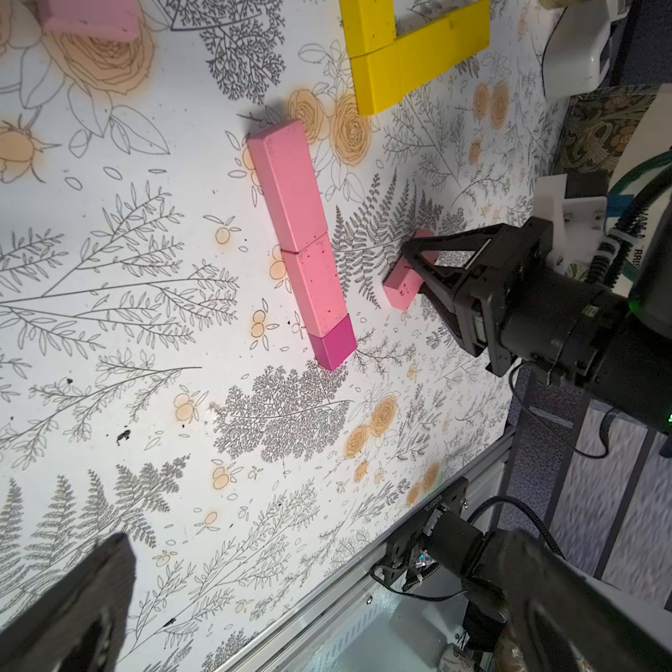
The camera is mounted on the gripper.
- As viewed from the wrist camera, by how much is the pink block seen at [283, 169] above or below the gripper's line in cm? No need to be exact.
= up: 7
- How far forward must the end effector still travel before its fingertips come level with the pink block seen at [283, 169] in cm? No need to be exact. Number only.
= 15
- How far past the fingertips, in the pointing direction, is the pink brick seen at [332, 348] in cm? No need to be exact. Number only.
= 17
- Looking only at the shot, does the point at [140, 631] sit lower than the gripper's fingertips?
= yes
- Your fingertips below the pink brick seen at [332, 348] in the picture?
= yes
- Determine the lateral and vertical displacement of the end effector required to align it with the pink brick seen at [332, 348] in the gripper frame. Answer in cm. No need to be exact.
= right: 1 and down: 4
